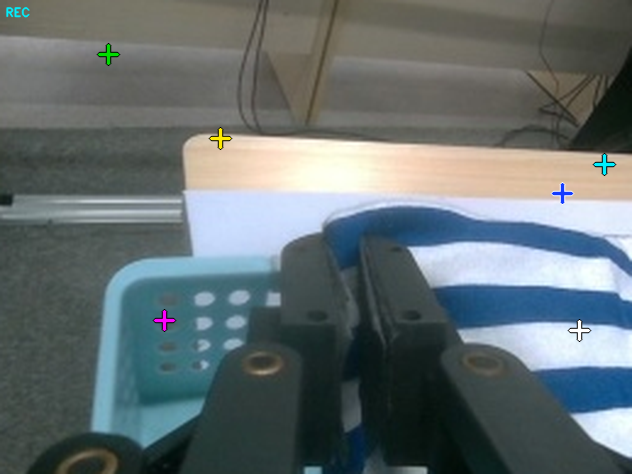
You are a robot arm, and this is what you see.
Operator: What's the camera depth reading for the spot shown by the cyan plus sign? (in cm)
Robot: Relative to the camera, the spot shown by the cyan plus sign sits at a depth of 57.3 centimeters.
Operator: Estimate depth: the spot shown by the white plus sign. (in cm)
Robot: The spot shown by the white plus sign is at a depth of 11.9 centimeters.
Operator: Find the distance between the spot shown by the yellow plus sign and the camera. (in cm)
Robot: The camera sees the spot shown by the yellow plus sign at a depth of 45.5 centimeters.
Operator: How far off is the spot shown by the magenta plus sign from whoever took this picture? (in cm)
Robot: The spot shown by the magenta plus sign appears at a camera distance of 22.5 centimeters.
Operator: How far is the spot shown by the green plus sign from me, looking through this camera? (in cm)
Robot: The spot shown by the green plus sign has a depth from the camera of 153.6 centimeters.
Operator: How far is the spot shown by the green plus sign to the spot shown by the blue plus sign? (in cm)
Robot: The spot shown by the green plus sign and the spot shown by the blue plus sign sit about 141.6 centimeters from each other.
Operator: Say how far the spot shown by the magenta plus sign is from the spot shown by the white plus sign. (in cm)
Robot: Taking depth into account, the spot shown by the magenta plus sign and the spot shown by the white plus sign are 16.4 centimeters apart.
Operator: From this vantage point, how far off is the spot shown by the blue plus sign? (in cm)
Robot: Seen from the camera, the spot shown by the blue plus sign lies at a depth of 51.4 centimeters.
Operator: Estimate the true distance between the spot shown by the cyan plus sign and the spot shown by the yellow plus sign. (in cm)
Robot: The actual distance between the spot shown by the cyan plus sign and the spot shown by the yellow plus sign is close to 40.3 centimeters.
